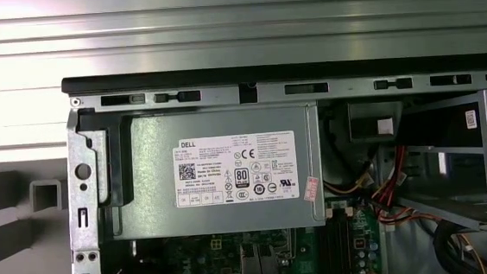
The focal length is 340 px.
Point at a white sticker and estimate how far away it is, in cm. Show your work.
Position in the image: (231, 168)
Endpoints: (174, 174), (296, 164)
Size in the image = √((296 - 174)² + (174 - 164)²) = 122 px
Real size ≈ 7.7 cm
Distance from the camera = focal length × real size / size in the image = 340 × 7.7 / 122 = 21.5 cm
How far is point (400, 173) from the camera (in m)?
0.317
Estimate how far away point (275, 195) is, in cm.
21.5
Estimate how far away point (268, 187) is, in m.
0.216
